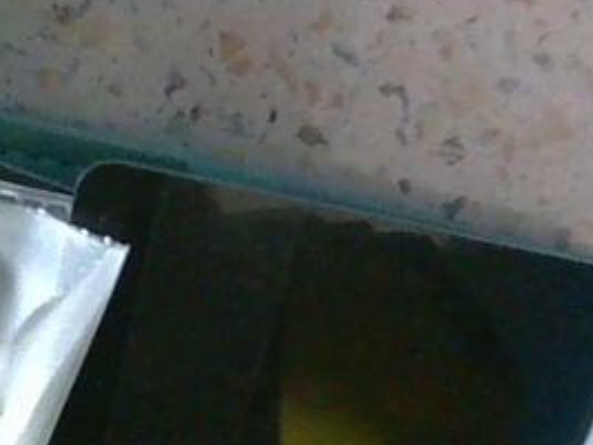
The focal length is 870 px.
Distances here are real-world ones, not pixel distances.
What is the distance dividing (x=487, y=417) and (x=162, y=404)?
0.032m

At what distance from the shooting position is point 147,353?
7.9 cm

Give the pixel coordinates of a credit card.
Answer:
(357, 417)

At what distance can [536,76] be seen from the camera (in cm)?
8.8

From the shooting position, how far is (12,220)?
2.96 inches

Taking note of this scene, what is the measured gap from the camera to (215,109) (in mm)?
85

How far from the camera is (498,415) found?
0.087 meters

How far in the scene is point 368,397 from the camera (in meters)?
0.084

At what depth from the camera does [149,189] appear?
76 mm

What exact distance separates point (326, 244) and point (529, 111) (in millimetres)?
25

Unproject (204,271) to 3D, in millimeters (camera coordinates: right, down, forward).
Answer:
(-8, 4, 79)

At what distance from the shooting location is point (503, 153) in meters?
0.090

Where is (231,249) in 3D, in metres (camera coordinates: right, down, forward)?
(-0.006, 0.002, 0.079)

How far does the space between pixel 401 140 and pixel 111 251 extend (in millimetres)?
31

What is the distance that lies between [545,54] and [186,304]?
41mm
